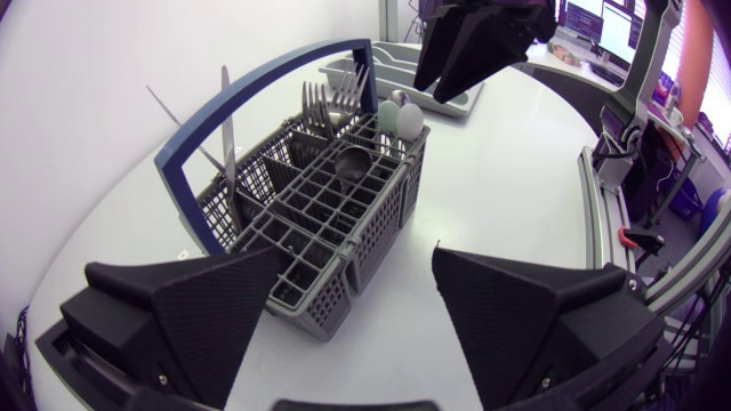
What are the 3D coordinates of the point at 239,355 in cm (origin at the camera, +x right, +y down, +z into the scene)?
(-3.7, 5.4, 6.4)

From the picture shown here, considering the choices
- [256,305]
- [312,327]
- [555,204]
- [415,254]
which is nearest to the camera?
[256,305]

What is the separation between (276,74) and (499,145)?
41.7 centimetres

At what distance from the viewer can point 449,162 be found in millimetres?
393

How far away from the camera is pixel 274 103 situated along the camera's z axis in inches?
23.05

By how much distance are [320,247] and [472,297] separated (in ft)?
0.377

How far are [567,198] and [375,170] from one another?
34.7 centimetres

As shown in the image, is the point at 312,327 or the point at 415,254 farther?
the point at 415,254

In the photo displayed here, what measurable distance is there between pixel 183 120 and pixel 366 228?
2.122 ft

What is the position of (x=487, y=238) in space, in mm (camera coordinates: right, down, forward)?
(166, 65, 292)

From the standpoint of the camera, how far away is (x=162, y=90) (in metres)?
0.485

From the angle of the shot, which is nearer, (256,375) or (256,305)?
(256,305)

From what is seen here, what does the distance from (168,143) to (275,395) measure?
23.7 cm

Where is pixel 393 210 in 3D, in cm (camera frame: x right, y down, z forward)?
(3.7, 2.3, 24.5)

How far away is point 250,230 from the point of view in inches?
6.95

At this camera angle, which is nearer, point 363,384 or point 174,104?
point 363,384

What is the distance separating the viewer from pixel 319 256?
16.9 centimetres

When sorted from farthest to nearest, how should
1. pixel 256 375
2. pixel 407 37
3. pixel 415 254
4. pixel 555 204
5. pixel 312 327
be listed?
pixel 407 37
pixel 555 204
pixel 415 254
pixel 256 375
pixel 312 327

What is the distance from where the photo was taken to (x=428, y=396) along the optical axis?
0.572ft

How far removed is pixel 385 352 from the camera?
213mm

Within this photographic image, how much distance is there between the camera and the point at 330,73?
0.563 meters

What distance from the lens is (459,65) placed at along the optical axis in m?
0.170
